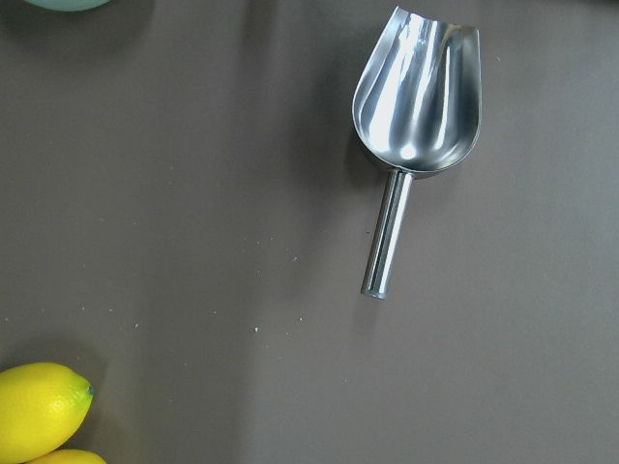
Depth to the point at (371, 364), please. (Unit: millimetres) Roughly is fine.
365 millimeters
Estimate the camera's range to the point at (237, 401). (Unit: millimetres) Roughly is fine.
362 millimeters
The point at (33, 368): less than 150 millimeters from camera? (yes/no)
no
camera to the point at (549, 383) distance pls
(Unit: millimetres) Roughly is fine.
366 millimeters
Could you estimate how far the point at (278, 248) is from the camera? (Unit: millimetres) Roughly is fine.
368 millimeters
The point at (549, 383) is how far from the point at (28, 267)? (Unit: millimetres) Roughly is fine.
437 millimeters
What's the spatial distance between the point at (237, 401) and the point at (33, 368)? (Unit: millimetres) Roughly is fine.
153 millimeters
